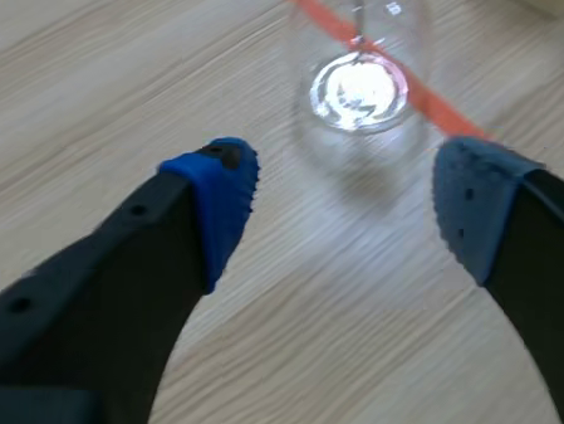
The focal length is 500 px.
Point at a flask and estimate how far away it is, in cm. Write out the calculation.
Pixel: (357, 116)
Edge pixels: (292, 18), (425, 18)
Span in the image = 425 - 292 = 133 px
True span: about 8.1 cm
Depth = focal length * true span / span in the image = 500 * 8.1 / 133 = 30.5 cm
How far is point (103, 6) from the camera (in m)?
0.43
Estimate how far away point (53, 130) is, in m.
0.37
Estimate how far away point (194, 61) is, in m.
0.39
